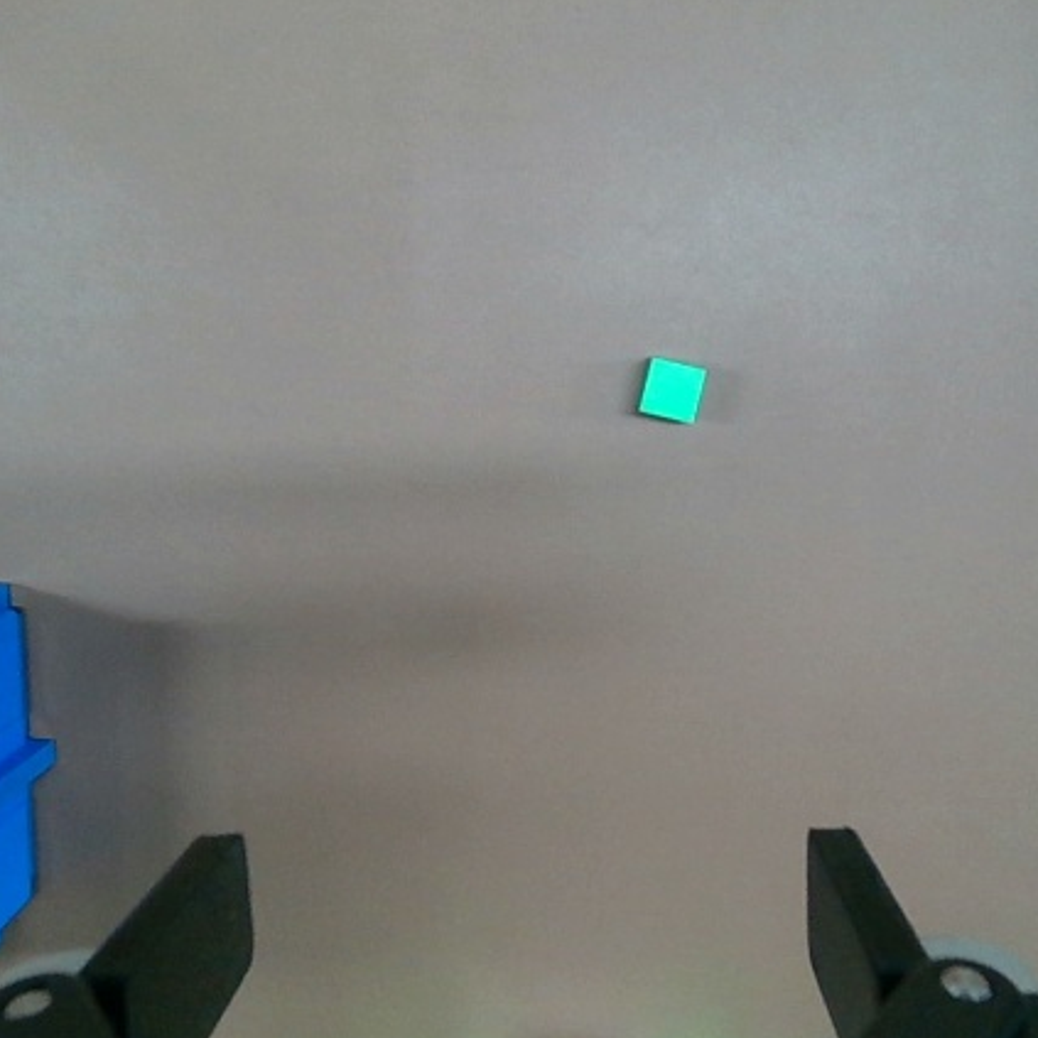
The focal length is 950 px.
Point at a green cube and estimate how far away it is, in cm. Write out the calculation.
Location: (671, 391)
Edge pixels: (643, 384), (703, 398)
Apparent size = sqrt((703 - 643)^2 + (398 - 384)^2) = 62 px
Real size ≈ 3.9 cm
Distance = focal length * real size / apparent size = 950 * 3.9 / 62 = 59.8 cm
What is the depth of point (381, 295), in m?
0.63
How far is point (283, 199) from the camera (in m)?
0.62
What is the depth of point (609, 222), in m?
0.61
